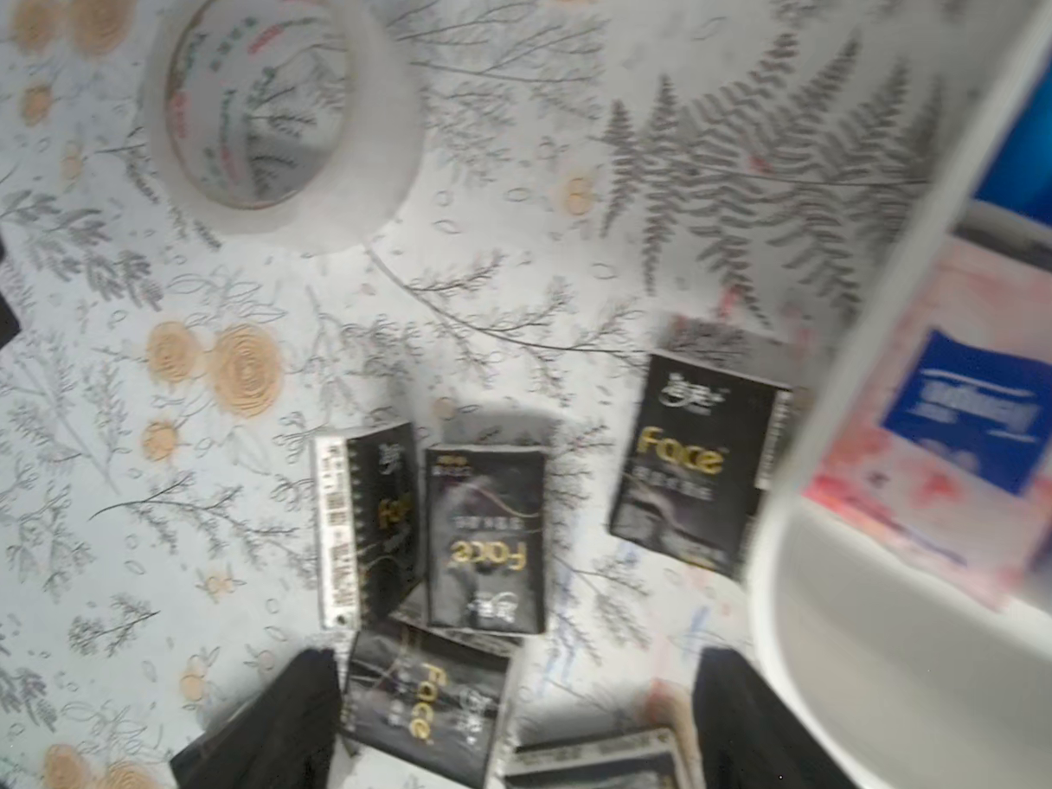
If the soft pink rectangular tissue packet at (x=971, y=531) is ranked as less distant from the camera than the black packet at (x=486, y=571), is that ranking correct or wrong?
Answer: Correct.
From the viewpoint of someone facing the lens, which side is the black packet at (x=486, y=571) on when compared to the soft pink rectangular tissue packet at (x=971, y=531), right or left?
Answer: Right.
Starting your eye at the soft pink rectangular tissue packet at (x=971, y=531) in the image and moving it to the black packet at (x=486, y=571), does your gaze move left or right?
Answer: Left.
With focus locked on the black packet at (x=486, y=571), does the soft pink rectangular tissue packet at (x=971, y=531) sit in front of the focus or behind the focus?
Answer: In front of the focus.
